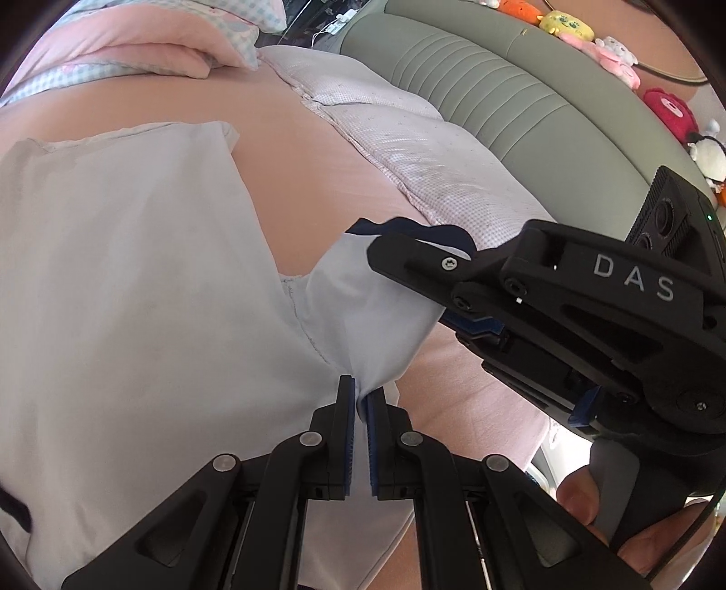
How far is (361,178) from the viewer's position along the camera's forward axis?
0.35 metres

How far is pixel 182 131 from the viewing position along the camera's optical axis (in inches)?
7.40

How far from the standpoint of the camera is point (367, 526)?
11.2 centimetres

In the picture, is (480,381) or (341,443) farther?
(480,381)

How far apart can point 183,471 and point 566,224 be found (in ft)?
2.41

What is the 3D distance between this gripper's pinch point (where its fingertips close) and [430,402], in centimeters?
8.5

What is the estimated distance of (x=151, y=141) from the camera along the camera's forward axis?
0.18 meters

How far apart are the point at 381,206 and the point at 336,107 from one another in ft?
1.02

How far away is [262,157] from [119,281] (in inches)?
9.88

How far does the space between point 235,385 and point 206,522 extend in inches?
2.49

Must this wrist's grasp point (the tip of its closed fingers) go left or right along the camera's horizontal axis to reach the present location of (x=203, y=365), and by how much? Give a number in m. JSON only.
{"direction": "left", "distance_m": 0.060}

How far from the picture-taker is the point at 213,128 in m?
0.20

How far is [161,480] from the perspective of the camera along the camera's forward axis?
65 mm

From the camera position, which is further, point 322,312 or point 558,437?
point 558,437

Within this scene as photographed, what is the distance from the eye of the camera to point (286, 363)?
0.374ft

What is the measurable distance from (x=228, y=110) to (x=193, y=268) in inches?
14.53

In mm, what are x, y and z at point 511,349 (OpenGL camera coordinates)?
(63, -16, -103)

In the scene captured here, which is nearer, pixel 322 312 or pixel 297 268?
pixel 322 312

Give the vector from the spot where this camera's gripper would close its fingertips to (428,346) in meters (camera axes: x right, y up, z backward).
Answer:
(0.056, 0.005, -0.090)

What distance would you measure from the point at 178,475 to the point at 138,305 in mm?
67

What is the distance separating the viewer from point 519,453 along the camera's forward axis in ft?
0.67

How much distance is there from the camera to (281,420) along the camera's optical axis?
100 mm

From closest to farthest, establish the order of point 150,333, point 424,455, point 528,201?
point 424,455 < point 150,333 < point 528,201

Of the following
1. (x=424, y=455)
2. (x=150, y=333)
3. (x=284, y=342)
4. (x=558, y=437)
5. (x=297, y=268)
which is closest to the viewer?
(x=424, y=455)

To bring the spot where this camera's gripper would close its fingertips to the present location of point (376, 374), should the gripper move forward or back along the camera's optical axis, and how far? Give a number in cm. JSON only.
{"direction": "back", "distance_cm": 2.1}

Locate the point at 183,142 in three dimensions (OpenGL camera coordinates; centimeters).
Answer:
(-15.3, 14.6, -17.4)

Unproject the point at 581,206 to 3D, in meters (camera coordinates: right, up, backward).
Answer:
(0.508, 0.237, -0.453)
